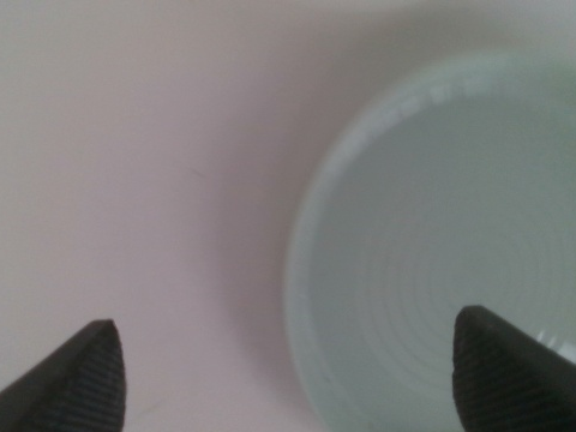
Input: What's the depth to the spot at pixel (172, 388), in m?
Output: About 0.220 meters from the camera.
Input: distance camera the mint green bowl at (481, 228)
[m]
Output: Somewhere near 0.238 meters.
Input: Estimate how far from the lens the spot at pixel (546, 303) is. [m]
Output: About 0.248 meters.
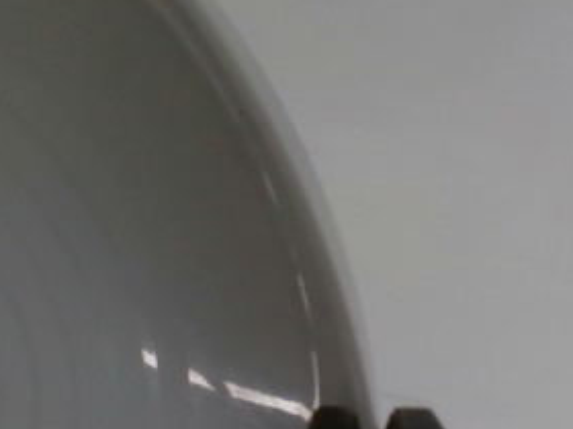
Input: What's the depth to the spot at pixel (408, 52), in m?
Output: About 0.283 meters from the camera.
Input: distance camera the spot at pixel (23, 25)
[m]
Output: Somewhere near 0.156 meters.
Input: Estimate how far from the lens the spot at pixel (520, 219) is. [m]
Output: About 0.276 meters.
